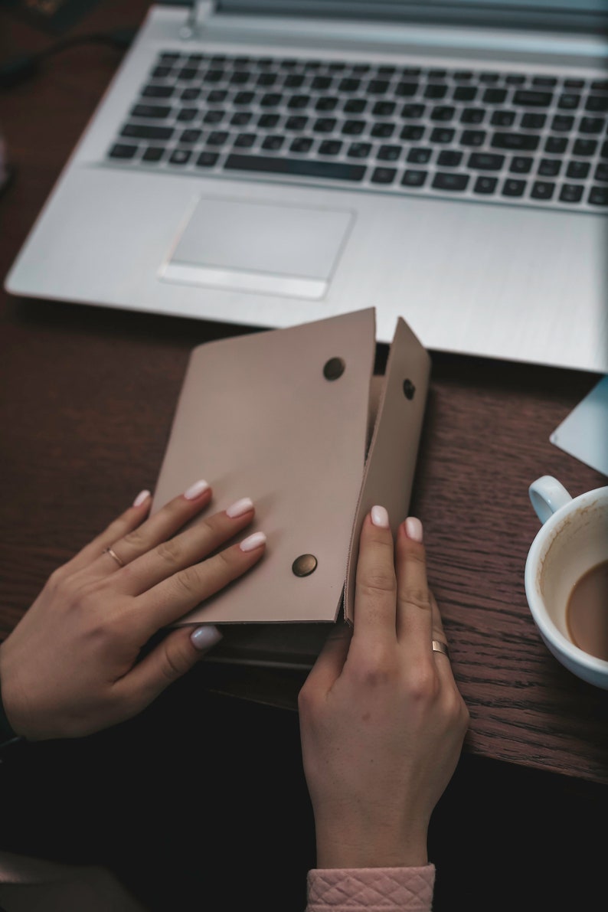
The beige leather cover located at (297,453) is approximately 17 centimetres in width.
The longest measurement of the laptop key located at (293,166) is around 9 centimetres.
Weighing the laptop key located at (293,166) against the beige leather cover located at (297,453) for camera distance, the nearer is the beige leather cover.
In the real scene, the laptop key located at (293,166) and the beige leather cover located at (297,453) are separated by 26 centimetres, point to point.
